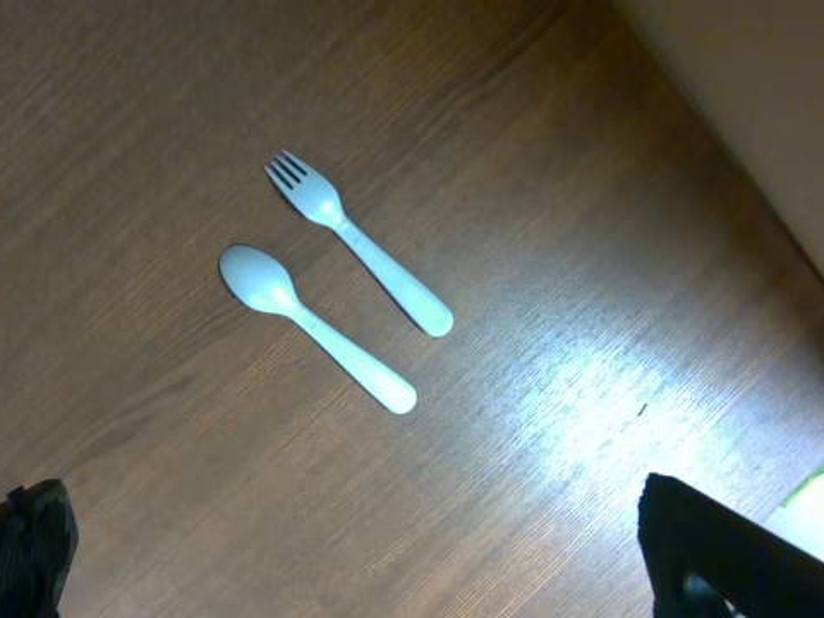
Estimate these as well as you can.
* **fingertips to the white spoon seen at [256, 277]:** 269 millimeters
* **fingertip distance (the fork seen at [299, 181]):** 283 millimeters
